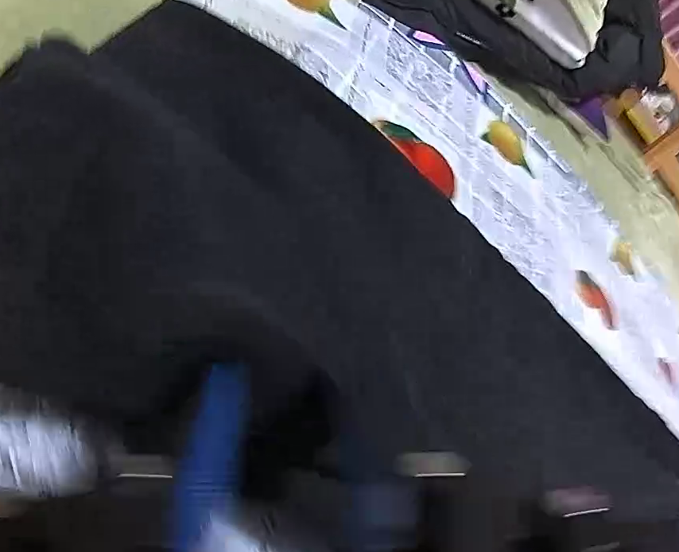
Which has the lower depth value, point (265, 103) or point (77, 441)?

point (77, 441)

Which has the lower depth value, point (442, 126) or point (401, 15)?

point (442, 126)

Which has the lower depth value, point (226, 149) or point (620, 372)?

point (226, 149)

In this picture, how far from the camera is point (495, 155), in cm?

44.4 centimetres

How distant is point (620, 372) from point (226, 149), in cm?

41.7 centimetres

